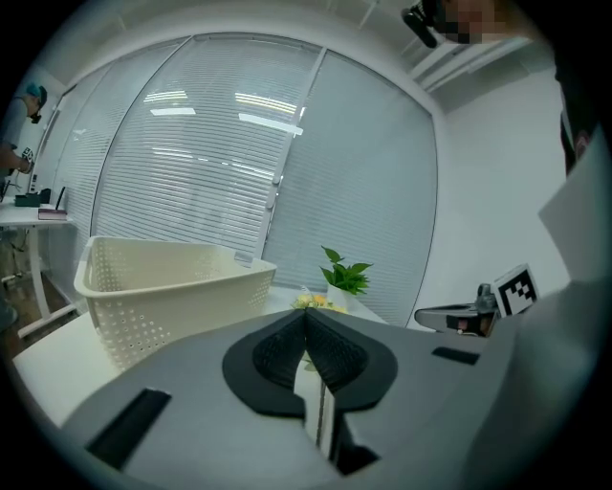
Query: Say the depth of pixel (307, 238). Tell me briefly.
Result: The camera is separated from pixel (307, 238) by 63.5cm.
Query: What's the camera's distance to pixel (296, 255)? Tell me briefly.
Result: Seen from the camera, pixel (296, 255) lies at a depth of 63.0cm.
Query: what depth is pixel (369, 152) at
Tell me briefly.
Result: From the lens, pixel (369, 152) is about 67.2cm away.
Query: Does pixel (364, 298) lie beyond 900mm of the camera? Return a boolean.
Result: False
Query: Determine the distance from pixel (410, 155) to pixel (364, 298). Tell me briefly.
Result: The estimated distance from pixel (364, 298) to pixel (410, 155) is 96.4cm.
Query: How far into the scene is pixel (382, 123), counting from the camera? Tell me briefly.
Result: The camera sees pixel (382, 123) at a depth of 68.0cm.
